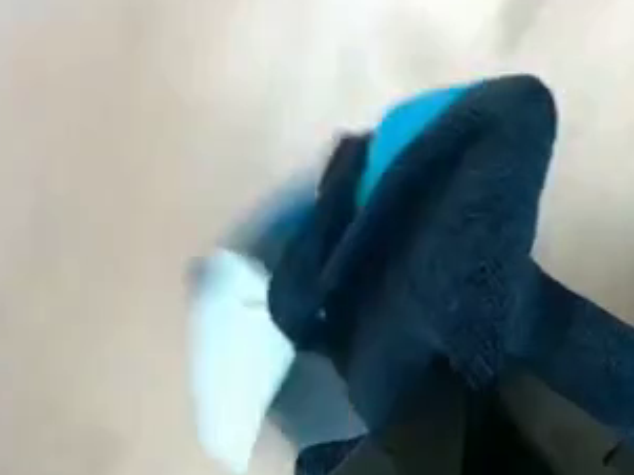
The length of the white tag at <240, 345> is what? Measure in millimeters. 63 mm.
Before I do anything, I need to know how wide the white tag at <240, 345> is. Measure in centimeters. 2.9 cm.
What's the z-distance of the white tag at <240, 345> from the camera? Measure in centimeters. 19.2 cm.
